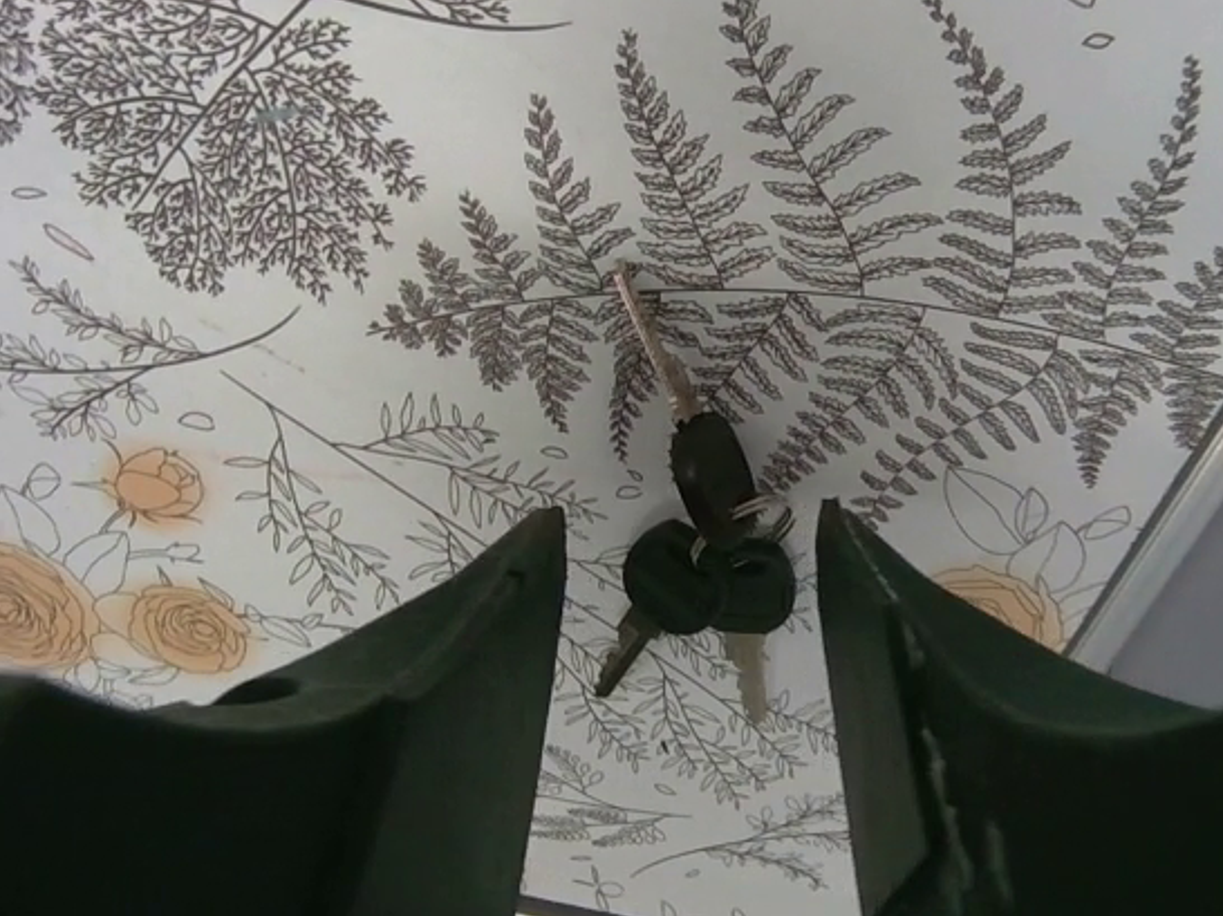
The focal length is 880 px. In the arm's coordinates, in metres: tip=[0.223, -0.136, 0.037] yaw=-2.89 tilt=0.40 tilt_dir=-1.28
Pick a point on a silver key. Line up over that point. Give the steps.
Silver key: pixel (740, 648)
Going straight down, the gripper lands at: (694, 476)
Error right in the picture ≈ 0.010 m
Error up in the picture ≈ -0.050 m
Picture right, in the arm's axes = (cos(yaw), sin(yaw)) = (cos(-2.89), sin(-2.89)) = (-0.969, -0.249)
Picture up, in the arm's axes = (-sin(yaw), cos(yaw)) = (0.249, -0.969)
Move = error right · picture right + error up · picture up = 0.010 · (-0.969, -0.249) + (-0.050) · (0.249, -0.969) = (-0.022, 0.046) m
Goal = tip + move = (0.223, -0.136) + (-0.022, 0.046) = (0.201, -0.090) m
Length of the move = √((-0.022)² + 0.046²) = 0.051 m
Lined up before moving (within 0.02 m)? 0.051 ≥ 0.02, so no
